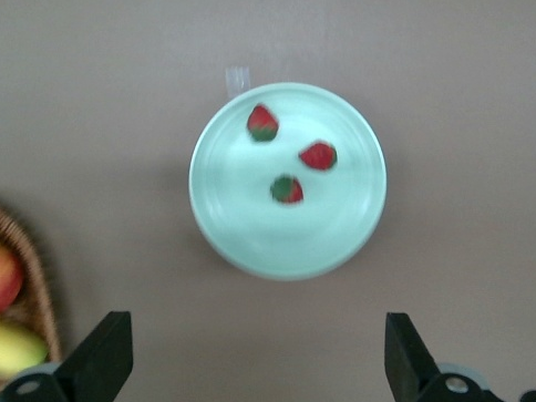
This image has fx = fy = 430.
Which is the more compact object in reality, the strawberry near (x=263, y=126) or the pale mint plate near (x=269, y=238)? The strawberry
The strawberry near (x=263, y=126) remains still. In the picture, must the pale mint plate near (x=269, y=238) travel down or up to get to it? Up
